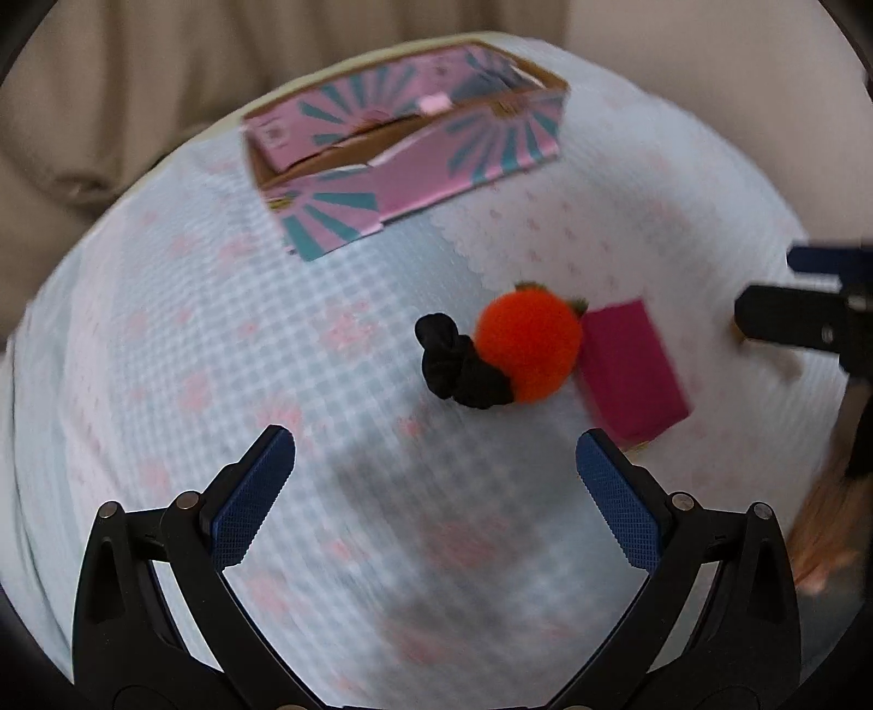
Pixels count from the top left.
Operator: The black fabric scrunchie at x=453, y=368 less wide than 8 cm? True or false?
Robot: true
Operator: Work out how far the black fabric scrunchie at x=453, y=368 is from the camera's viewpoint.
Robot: approx. 20.9 cm
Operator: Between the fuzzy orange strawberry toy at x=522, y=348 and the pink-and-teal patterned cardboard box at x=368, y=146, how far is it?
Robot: approx. 18.7 cm
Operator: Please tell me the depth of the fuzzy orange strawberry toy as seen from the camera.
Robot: approx. 19.9 cm
